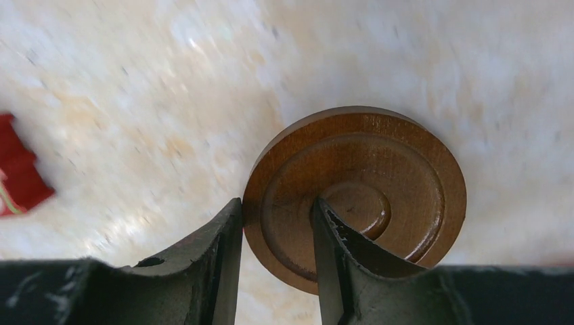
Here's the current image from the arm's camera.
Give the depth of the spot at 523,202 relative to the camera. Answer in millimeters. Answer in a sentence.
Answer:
Looking through the camera, the spot at 523,202 is about 150 mm away.
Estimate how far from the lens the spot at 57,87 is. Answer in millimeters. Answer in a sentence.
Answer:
The photo places the spot at 57,87 at a depth of 133 mm.
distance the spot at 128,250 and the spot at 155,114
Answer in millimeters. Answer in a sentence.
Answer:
As the crow flies, the spot at 128,250 to the spot at 155,114 is 90 mm.
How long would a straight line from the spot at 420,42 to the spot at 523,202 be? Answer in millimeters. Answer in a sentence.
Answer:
Measured in 3D, the distance from the spot at 420,42 to the spot at 523,202 is 102 mm.
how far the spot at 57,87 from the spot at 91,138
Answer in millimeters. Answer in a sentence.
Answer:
As the crow flies, the spot at 57,87 to the spot at 91,138 is 27 mm.
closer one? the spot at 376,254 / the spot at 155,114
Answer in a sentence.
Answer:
When the spot at 376,254 and the spot at 155,114 are compared by distance to the camera, the closer is the spot at 376,254.
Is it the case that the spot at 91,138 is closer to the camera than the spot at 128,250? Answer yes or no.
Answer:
yes
